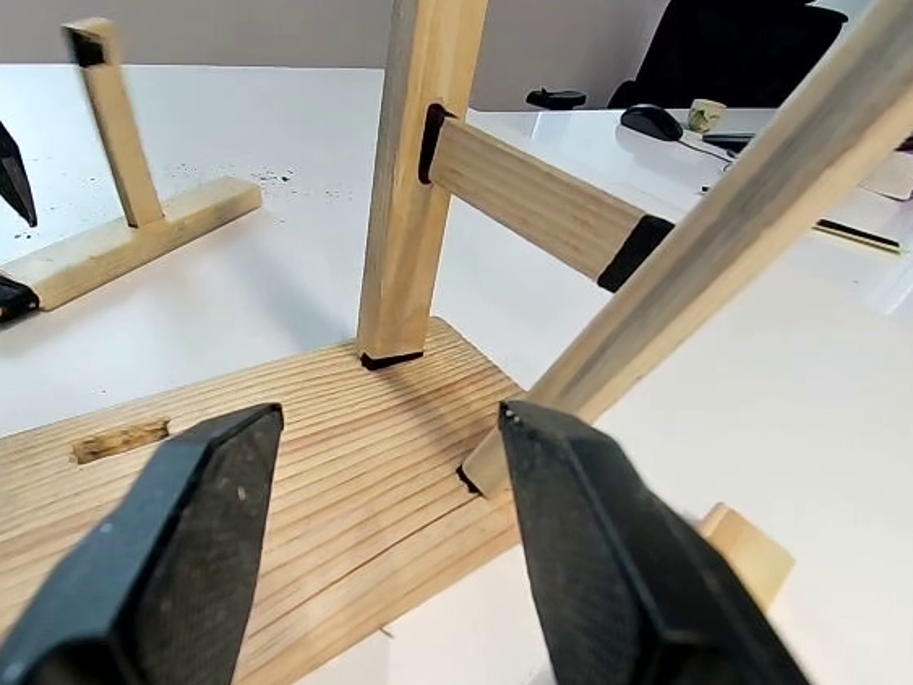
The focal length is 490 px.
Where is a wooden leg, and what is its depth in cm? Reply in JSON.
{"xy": [868, 91], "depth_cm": 9.4}
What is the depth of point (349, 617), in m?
0.163
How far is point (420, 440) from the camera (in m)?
0.221
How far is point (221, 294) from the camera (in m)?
0.317
